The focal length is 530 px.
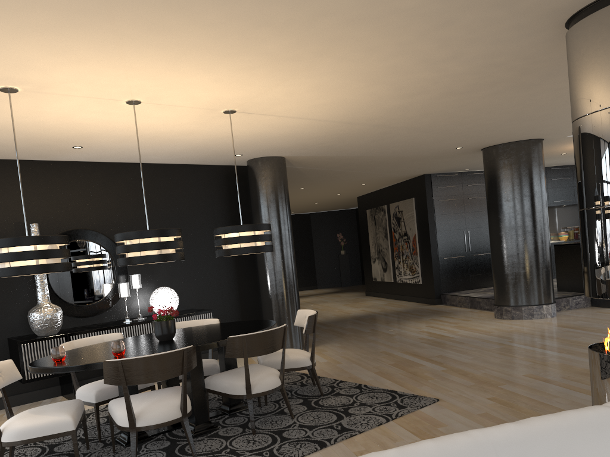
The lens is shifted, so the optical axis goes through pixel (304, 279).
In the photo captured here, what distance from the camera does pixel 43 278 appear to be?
5650mm

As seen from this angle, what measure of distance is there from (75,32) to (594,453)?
318 cm

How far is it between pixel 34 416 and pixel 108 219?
11.1 feet

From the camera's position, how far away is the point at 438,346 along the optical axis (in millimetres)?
6775

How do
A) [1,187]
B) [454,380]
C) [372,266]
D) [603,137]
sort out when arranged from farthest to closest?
1. [372,266]
2. [1,187]
3. [454,380]
4. [603,137]

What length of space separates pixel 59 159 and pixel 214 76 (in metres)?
3.12

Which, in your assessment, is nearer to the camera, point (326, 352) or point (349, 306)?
point (326, 352)

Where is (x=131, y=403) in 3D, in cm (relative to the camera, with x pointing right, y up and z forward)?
(-123, -89, 373)

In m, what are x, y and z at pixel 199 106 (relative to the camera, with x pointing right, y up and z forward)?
(-0.91, 1.50, 4.57)

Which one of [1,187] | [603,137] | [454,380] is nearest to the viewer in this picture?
[603,137]

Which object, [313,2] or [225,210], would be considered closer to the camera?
[313,2]

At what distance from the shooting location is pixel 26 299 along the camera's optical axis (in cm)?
592

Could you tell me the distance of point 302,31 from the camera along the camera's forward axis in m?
3.23

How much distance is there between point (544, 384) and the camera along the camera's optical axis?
4.68 m

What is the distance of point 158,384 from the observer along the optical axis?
15.6 feet

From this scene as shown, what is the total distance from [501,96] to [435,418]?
3.27 meters

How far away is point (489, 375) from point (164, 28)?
4133 millimetres

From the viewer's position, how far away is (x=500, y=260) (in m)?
8.29

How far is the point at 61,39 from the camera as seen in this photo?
301 centimetres

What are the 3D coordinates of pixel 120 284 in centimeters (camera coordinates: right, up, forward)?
(-219, -7, 623)

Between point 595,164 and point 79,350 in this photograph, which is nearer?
point 595,164

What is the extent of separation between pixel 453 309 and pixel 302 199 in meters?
5.30

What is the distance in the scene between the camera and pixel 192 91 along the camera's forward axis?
13.7 feet
